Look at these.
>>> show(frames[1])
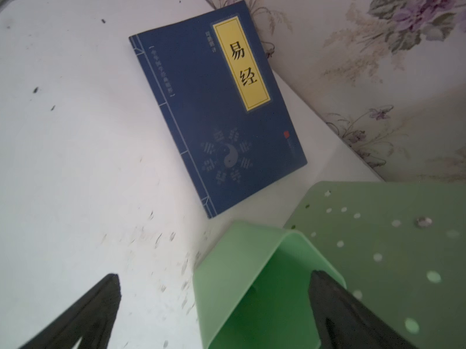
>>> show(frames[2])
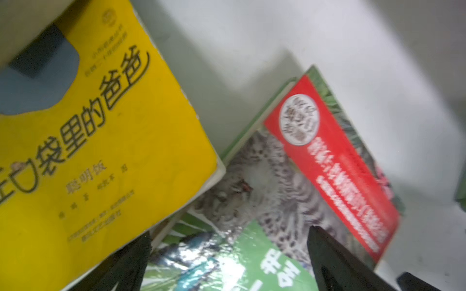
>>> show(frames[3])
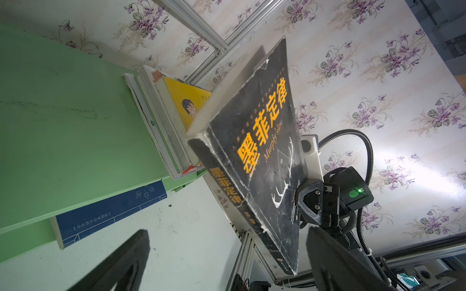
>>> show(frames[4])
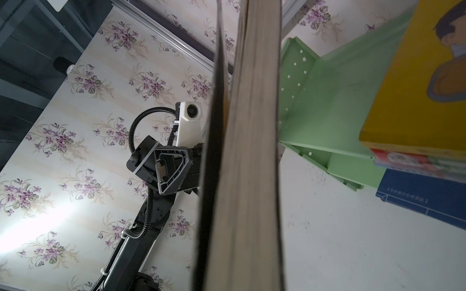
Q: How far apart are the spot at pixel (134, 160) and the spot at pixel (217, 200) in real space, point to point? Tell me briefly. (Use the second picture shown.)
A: I'd say 5.8cm.
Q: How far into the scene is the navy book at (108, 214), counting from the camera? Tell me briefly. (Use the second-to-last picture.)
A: The depth is 27.3cm.
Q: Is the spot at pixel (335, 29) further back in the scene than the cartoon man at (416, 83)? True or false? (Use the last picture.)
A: true
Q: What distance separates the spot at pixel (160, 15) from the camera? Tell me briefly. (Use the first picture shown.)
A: It's 20.0cm away.
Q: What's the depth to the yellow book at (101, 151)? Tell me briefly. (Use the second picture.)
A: Somewhere near 8.7cm.
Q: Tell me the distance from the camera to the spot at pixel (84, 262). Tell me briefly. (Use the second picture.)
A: 8.1cm.
